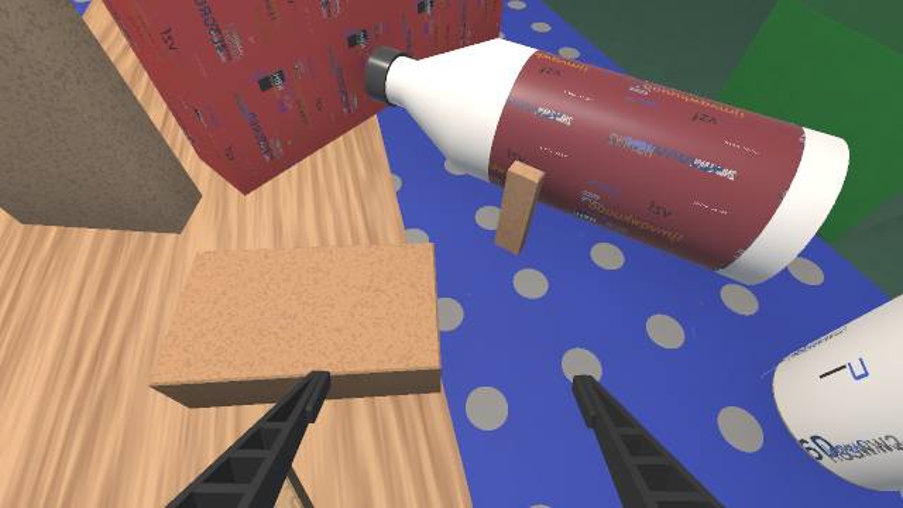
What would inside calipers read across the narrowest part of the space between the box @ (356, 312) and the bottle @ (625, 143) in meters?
0.053
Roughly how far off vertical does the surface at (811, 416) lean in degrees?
0
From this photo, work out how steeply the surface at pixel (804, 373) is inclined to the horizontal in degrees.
90
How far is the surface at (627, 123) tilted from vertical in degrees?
59
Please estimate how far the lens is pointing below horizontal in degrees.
54
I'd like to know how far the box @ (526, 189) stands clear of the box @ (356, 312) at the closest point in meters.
0.037
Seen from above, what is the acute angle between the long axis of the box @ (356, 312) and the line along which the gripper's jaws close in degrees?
5
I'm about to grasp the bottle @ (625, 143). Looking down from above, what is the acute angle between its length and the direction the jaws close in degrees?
28
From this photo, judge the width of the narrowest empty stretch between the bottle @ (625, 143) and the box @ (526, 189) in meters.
0.012
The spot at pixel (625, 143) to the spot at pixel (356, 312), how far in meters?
0.128
